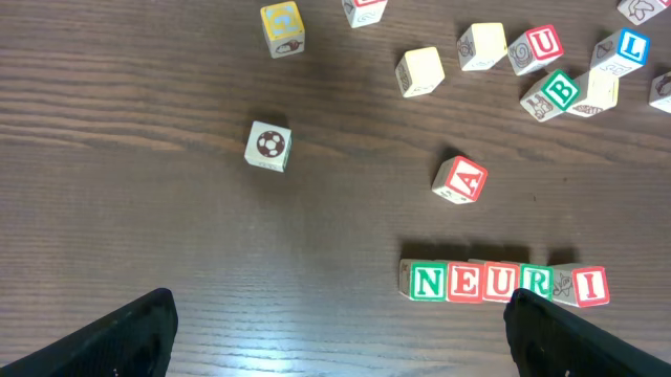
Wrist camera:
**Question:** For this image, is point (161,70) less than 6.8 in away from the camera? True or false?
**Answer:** False

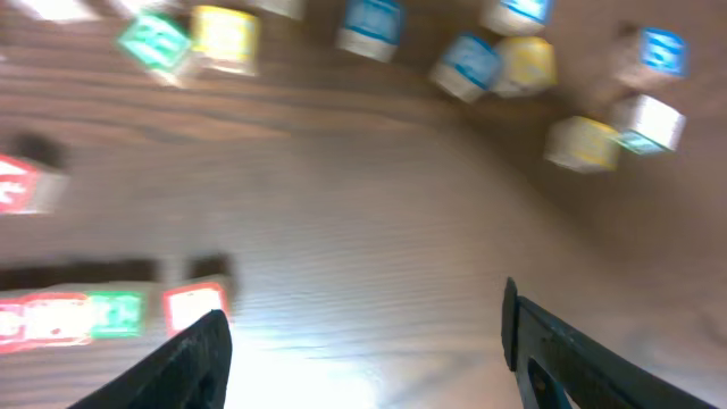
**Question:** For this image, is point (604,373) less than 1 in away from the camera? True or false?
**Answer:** False

